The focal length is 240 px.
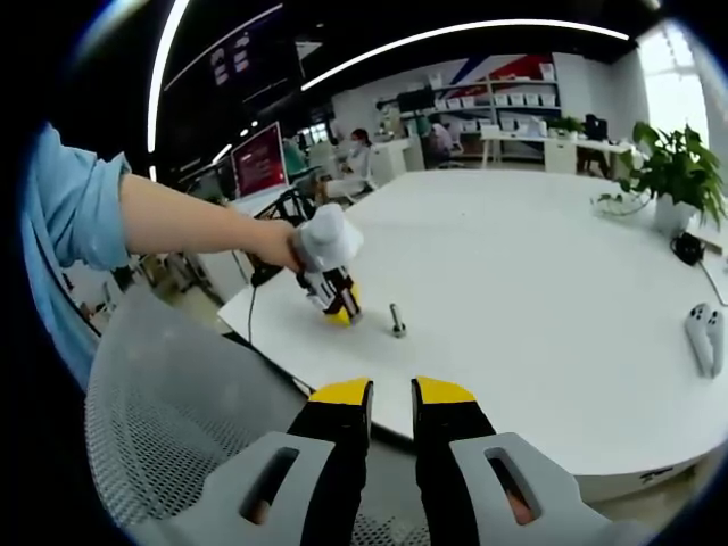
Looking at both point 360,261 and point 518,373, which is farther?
point 360,261

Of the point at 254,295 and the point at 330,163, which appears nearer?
the point at 254,295

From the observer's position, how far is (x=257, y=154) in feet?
2.497

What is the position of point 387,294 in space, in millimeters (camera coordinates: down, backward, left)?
(38, -454, -13)

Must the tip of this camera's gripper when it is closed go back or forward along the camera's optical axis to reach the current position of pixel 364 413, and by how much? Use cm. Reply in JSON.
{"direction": "back", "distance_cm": 4.9}

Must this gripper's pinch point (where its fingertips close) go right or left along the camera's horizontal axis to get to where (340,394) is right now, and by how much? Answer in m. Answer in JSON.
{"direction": "left", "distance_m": 0.028}

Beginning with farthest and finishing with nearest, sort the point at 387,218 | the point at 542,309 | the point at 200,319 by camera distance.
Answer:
the point at 200,319 → the point at 387,218 → the point at 542,309

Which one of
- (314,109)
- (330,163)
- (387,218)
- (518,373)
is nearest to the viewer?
(518,373)

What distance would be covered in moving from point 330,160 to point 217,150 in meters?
3.170

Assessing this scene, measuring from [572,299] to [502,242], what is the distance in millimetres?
225

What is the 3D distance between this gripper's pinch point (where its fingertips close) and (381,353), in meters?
0.224

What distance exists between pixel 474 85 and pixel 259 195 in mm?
5320

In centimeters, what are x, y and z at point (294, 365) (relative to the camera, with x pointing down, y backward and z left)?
(15.0, -35.6, 14.1)

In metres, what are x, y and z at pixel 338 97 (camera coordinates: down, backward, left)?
(-4.336, -4.685, 1.027)

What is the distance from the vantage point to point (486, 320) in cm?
34.1

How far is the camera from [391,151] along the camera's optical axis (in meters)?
3.467

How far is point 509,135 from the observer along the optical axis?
88.52 inches

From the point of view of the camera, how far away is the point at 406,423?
0.243 m

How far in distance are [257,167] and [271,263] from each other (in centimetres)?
71.3

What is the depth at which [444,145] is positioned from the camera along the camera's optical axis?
12.648 feet

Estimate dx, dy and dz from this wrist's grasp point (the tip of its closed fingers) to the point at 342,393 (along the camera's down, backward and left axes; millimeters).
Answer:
(-6, 36, 27)

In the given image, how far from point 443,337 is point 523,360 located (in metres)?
0.124

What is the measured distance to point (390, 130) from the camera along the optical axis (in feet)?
15.319

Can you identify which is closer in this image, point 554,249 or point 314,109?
point 554,249

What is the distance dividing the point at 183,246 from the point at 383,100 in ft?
20.175

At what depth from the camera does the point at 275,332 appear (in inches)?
17.15

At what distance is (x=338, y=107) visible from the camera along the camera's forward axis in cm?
482.6
